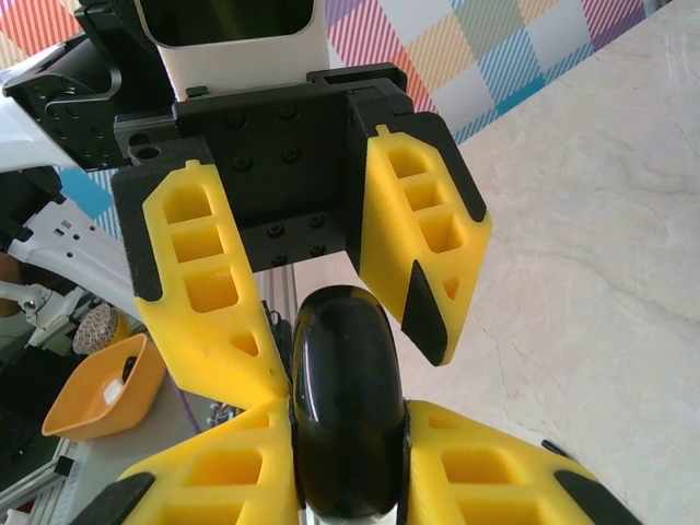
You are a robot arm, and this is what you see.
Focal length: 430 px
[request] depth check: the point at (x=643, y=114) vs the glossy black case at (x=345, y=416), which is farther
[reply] the point at (x=643, y=114)
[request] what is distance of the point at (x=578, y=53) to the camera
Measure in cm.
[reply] around 70.1 centimeters
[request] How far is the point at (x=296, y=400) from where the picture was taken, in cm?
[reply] around 7.7 centimeters
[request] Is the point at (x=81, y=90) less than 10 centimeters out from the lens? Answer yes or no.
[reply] no
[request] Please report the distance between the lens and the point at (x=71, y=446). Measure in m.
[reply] around 0.791 meters
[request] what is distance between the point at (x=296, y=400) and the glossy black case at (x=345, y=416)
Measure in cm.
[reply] around 1.1 centimeters
